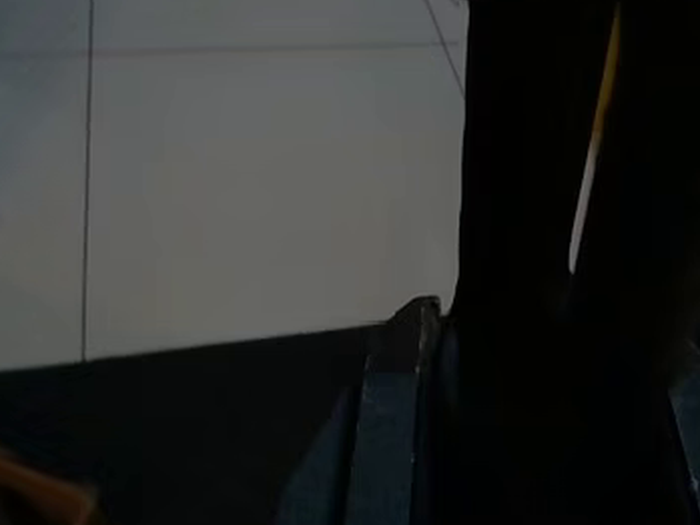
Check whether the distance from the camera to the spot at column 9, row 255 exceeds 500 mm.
Yes.
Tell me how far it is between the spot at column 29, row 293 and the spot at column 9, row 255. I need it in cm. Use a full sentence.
The direct distance between the spot at column 29, row 293 and the spot at column 9, row 255 works out to 5.6 cm.
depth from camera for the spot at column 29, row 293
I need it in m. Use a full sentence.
Looking through the camera, the spot at column 29, row 293 is about 0.872 m away.
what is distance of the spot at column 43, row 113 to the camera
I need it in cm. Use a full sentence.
From where the picture was taken, the spot at column 43, row 113 is about 100.5 cm away.
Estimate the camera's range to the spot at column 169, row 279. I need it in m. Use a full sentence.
The spot at column 169, row 279 appears at a camera distance of 0.884 m.
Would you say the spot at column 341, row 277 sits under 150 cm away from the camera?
Yes.
